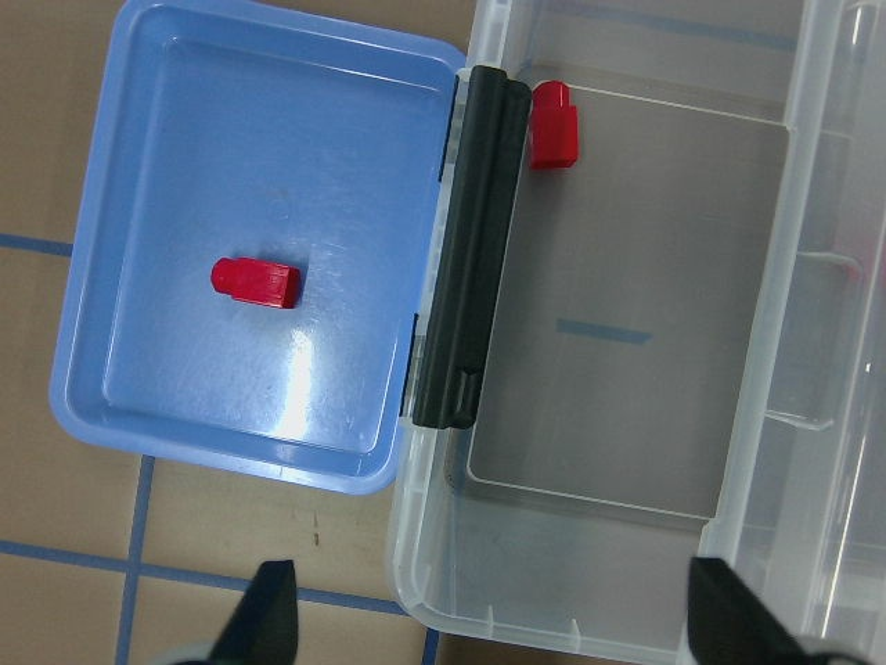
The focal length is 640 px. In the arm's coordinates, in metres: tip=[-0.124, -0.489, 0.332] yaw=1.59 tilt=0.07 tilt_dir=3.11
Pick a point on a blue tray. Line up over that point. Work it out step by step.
Blue tray: at (266, 132)
Spot straight below the gripper: (461, 393)
Gap right in the image: about -0.146 m
Gap up in the image: about 0.200 m
Image right, in the arm's axes = (cos(yaw), sin(yaw)) = (cos(1.59), sin(1.59)) = (-0.019, 1.000)
Image up, in the arm's axes = (-sin(yaw), cos(yaw)) = (-1.000, -0.019)
Move = gap right * image right + gap up * image up = -0.146 * (-0.019, 1.000) + 0.200 * (-1.000, -0.019) = (-0.197, -0.150) m
New position = tip + move = (-0.124, -0.489) + (-0.197, -0.150) = (-0.321, -0.639) m
Length of the move = sqrt((-0.197)^2 + (-0.150)^2) = 0.248 m
Lined up to begin with (within 0.02 m)? 0.248 >= 0.02, so no
